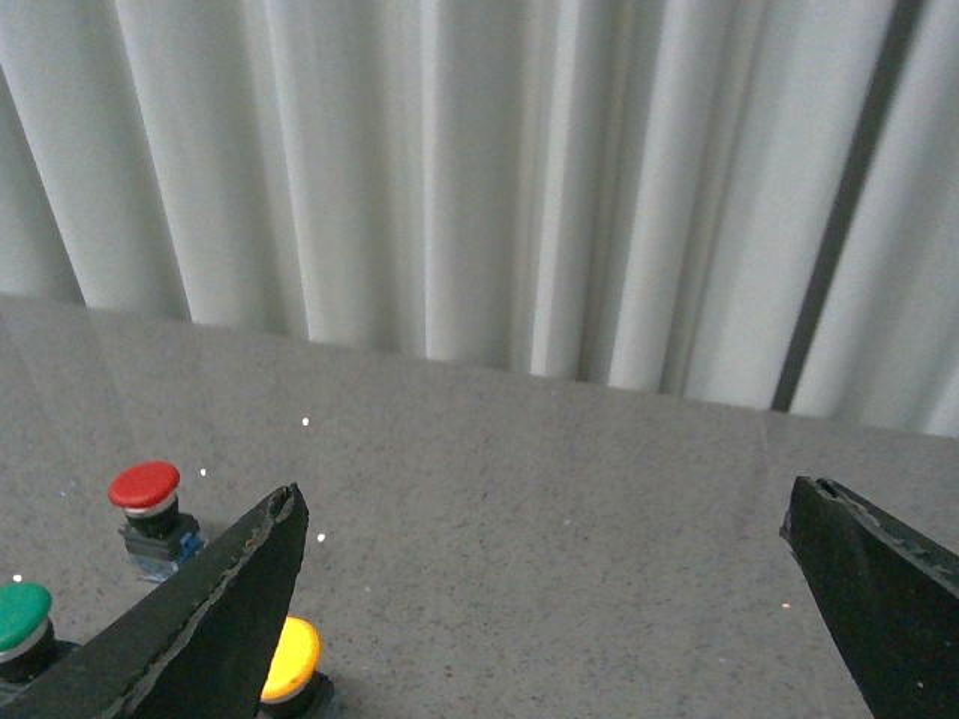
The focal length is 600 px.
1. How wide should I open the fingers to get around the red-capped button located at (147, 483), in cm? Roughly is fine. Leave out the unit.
4
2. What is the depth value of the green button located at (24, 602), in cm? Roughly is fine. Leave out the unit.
29
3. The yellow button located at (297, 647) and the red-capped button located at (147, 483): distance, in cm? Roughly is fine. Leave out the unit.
16
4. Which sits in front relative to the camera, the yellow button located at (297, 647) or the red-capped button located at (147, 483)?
yellow button
